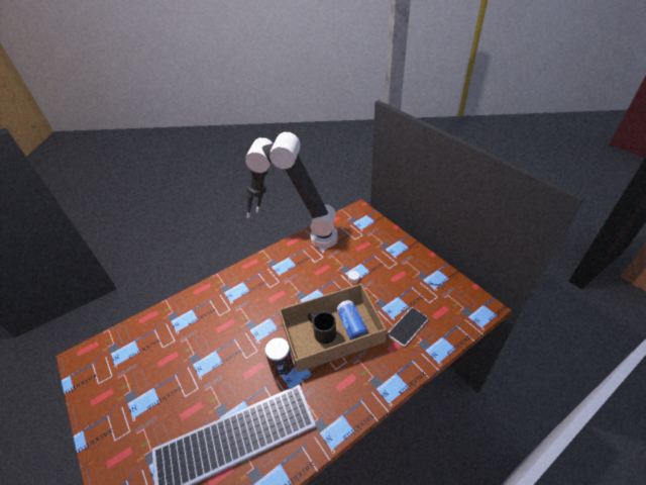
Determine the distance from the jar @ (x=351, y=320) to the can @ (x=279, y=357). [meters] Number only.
0.27
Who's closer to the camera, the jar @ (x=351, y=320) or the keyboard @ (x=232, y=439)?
keyboard
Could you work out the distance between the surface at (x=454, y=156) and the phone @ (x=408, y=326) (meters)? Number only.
0.60
